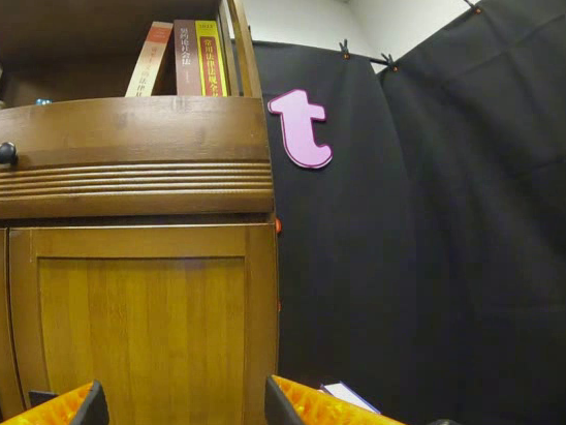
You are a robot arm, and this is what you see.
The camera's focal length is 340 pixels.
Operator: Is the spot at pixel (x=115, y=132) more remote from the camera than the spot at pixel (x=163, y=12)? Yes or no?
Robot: No.
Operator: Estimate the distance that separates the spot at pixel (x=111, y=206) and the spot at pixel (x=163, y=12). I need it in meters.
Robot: 0.620
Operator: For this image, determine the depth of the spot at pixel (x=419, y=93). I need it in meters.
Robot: 1.079
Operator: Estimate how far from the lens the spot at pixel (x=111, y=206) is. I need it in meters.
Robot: 0.290
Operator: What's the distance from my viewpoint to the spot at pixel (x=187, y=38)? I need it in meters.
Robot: 0.541
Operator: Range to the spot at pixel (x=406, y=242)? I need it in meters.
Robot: 1.015
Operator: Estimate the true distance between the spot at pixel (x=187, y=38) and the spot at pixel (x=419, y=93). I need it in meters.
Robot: 0.883
